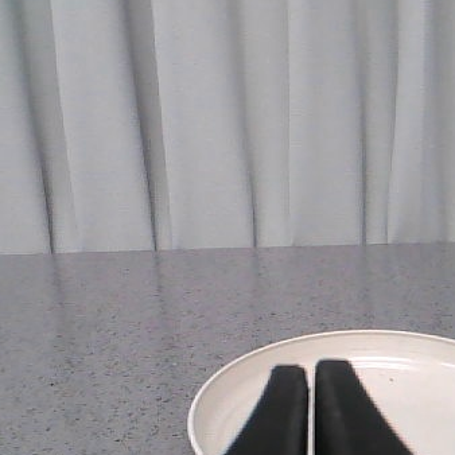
In the wrist camera image, the vertical offset of the white plate at (444, 416) from the gripper's pointing line is 16cm down.
The approach-axis offset between the TCP and the white plate at (444, 416) is 22cm.
The lateral shift required before the jaws line up with the white plate at (444, 416) is 8cm to the right.
